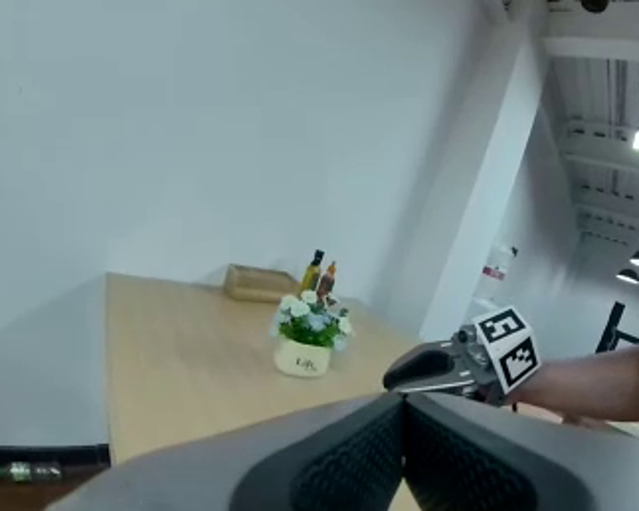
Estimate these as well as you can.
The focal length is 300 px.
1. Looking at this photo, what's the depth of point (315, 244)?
The distance between the lens and point (315, 244) is 125cm.
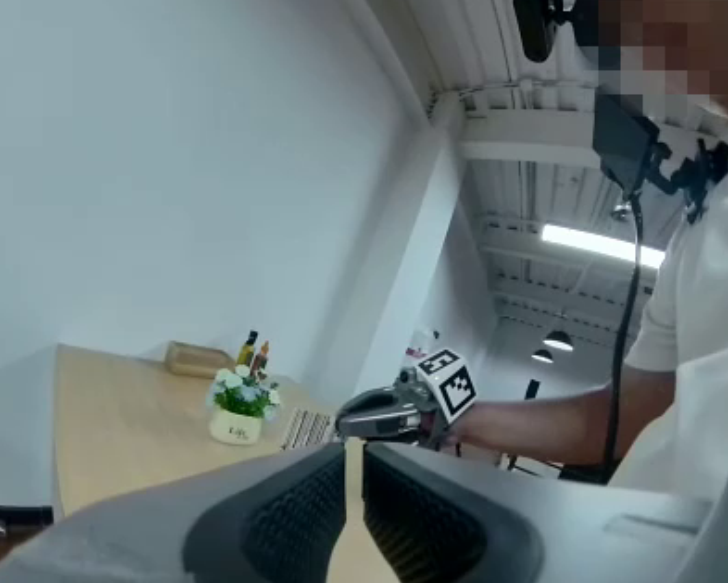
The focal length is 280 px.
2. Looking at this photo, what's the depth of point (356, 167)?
The distance between the lens and point (356, 167) is 149cm.
